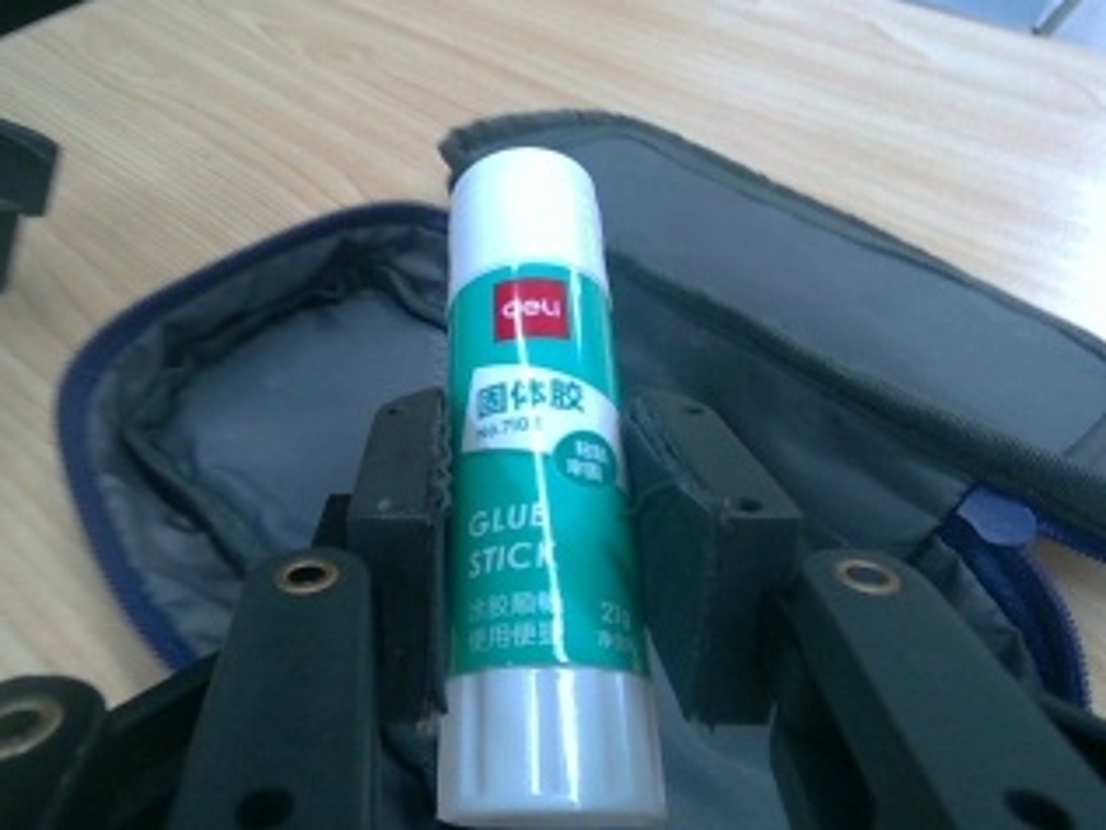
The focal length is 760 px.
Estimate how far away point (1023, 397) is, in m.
0.172
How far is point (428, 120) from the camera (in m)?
0.322
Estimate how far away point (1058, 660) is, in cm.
13.4
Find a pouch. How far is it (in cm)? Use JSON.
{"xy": [957, 432], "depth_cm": 15.5}
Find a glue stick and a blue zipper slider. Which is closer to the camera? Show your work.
Glue stick: pixel (551, 751), depth: about 7.4 cm
Blue zipper slider: pixel (988, 530), depth: about 15.3 cm
Depths: 7.4 < 15.3
Closer to the camera: glue stick
